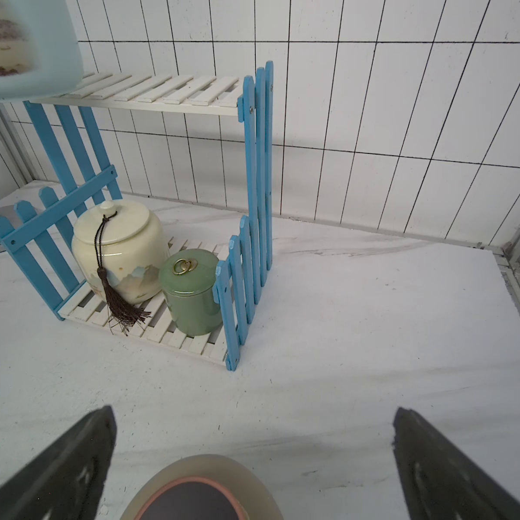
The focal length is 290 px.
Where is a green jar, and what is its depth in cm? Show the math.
Position in the image: (187, 271)
Edges: (187, 249), (193, 336)
Span in pixels = √((193 - 187)² + (336 - 249)²) = 87 px
Actual span ≈ 11.2 cm
Depth = focal length · actual span / span in pixels = 290 · 11.2 / 87 = 37.3 cm
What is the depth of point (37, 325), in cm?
44.9
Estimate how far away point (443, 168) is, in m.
0.510
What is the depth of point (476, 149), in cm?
47.4
